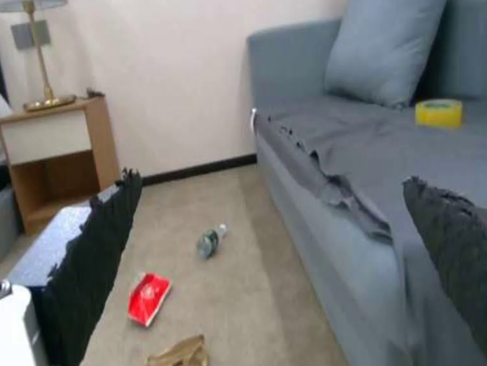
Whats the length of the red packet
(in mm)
About 144 millimetres.
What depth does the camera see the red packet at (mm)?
About 944 millimetres.
